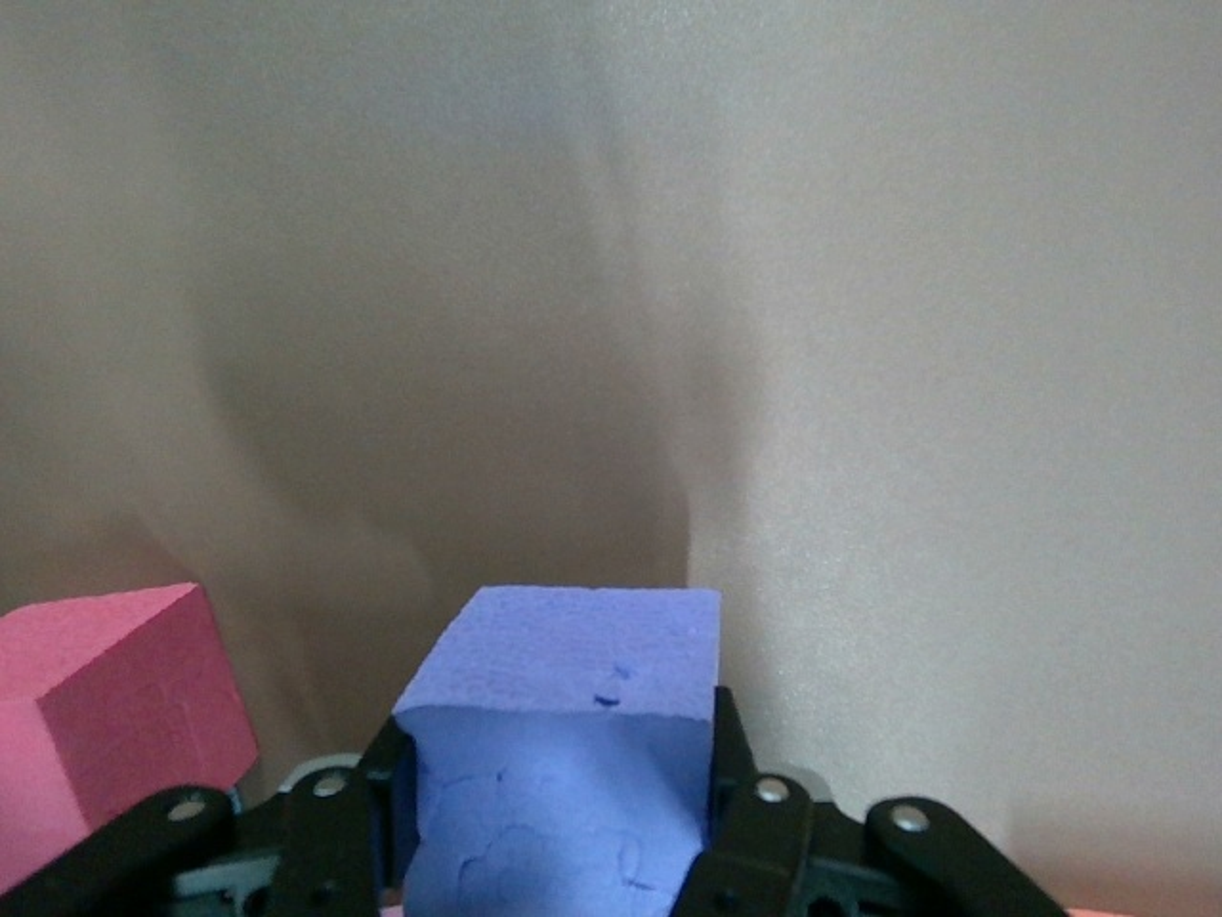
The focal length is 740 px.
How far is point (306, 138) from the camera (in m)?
0.182
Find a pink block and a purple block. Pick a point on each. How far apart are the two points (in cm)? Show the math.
Pink block: at (121, 705), depth ~ 18.1 cm
Purple block: at (558, 711), depth ~ 12.5 cm
Offset across the image ~ 11.4 cm
Depth offset = 18.1 - 12.5 = 5.6 cm
Distance = sqrt(offset across the image**2 + depth offset**2) = sqrt(11.4**2 + 5.6**2) = 12.7 cm
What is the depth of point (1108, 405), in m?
0.189
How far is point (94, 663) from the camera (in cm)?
17.5
